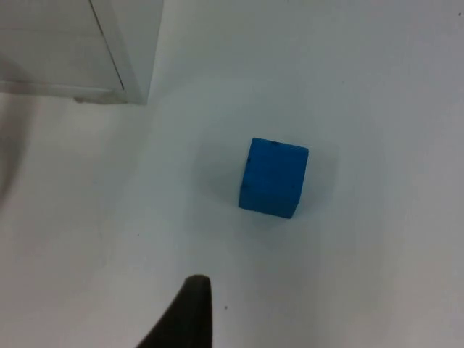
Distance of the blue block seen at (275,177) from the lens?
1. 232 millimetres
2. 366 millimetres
2
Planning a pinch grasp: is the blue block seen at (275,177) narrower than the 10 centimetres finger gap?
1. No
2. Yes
2
